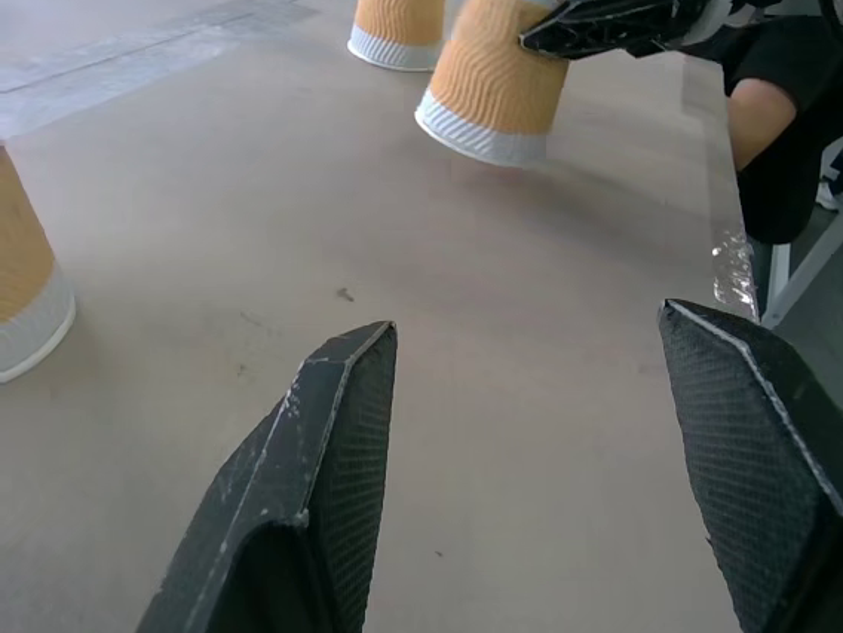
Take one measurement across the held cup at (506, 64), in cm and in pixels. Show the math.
True size ≈ 6.3 cm
Endpoints: (447, 41), (563, 87)
Size in the image = √((563 − 447)² + (87 − 41)²) = 125 px
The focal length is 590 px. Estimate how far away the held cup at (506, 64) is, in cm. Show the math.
Distance from the camera = focal length × true size / size in the image = 590 × 6.3 / 125 = 29.7 cm
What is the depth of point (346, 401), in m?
0.07
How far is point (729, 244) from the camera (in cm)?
33.5
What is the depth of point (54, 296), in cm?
18.6
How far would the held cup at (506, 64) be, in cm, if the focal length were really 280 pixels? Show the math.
Distance from the camera = focal length × true size / size in the image = 280 × 6.3 / 125 = 14.1 cm
